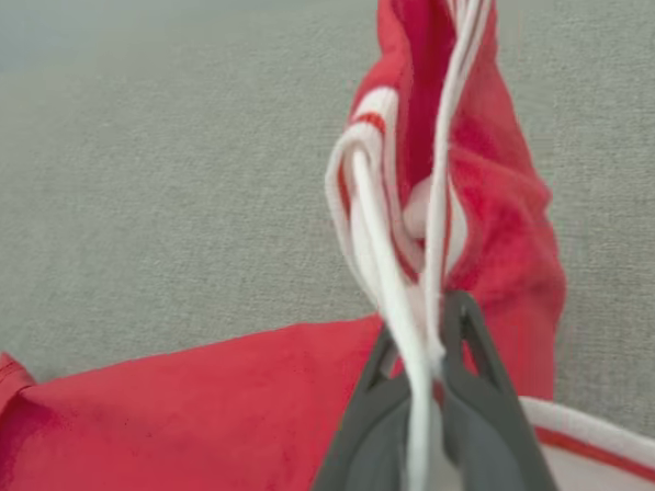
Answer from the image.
Question: What is the distance between the garment at pixel column 127, row 482 and the surface at column 319, row 231, measured point to point? Use millimeters. Just the number.
Answer: 143

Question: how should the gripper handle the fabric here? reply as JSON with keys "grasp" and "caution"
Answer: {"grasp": "pinch a fold of the fabric gently between the fingertips", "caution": "move slowly so the loose trim doesn't snag or slip out"}

Question: Depth reading at the garment at pixel column 127, row 482? Use millimeters. Just the number.
Answer: 247

Question: Tell me how far into the scene the surface at column 319, row 231 sits, measured from the camera. Use millimeters. Just the number.
Answer: 285

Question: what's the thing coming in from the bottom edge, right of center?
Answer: dark gray gripper fingers

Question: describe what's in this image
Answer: A wrist-camera view of dark gripper fingers at a red garment with white and red striped trim, bunched up over a gray woven-looking surface.

